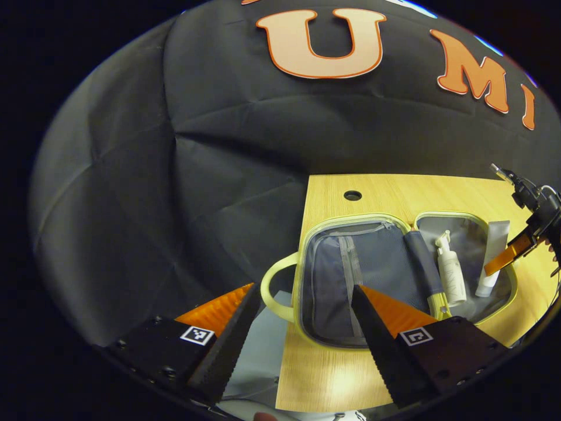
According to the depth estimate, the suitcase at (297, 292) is twenty-seven centimetres from the camera.
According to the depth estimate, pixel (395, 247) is thirty-three centimetres from the camera.
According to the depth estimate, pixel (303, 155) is sixty-one centimetres from the camera.
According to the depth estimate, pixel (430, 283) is twenty-two centimetres from the camera.
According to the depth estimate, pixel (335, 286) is thirty centimetres from the camera.
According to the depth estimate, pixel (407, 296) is twenty-four centimetres from the camera.
